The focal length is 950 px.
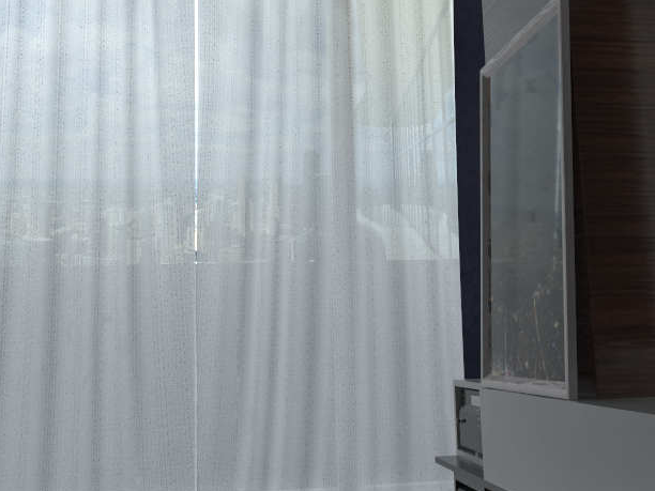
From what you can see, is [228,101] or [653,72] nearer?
[653,72]

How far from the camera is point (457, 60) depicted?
334 cm

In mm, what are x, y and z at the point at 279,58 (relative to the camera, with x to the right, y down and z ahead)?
(-167, -654, 3269)

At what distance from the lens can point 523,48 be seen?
6.03 feet

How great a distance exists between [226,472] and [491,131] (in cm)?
159

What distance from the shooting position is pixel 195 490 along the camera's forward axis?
3.10 m

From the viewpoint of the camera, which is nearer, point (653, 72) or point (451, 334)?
point (653, 72)

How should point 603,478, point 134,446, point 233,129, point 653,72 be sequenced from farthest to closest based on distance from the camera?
point 233,129 → point 134,446 → point 653,72 → point 603,478

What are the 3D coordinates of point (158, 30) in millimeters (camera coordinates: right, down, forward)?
(-577, -736, 3211)

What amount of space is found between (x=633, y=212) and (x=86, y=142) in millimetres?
2102

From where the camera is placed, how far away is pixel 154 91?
320 cm

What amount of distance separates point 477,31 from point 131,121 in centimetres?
127

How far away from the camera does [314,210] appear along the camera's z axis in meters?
3.20

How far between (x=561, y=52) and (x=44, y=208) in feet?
6.67

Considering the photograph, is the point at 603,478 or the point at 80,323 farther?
the point at 80,323

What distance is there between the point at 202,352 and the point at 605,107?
6.12ft

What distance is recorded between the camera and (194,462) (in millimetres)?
3109

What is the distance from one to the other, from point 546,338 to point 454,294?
1622mm

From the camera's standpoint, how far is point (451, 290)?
130 inches

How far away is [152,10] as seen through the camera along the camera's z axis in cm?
322

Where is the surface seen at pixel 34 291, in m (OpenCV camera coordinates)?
(-0.94, 0.14, 3.13)

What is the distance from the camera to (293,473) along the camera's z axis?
124 inches

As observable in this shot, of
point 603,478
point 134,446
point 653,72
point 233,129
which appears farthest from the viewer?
point 233,129
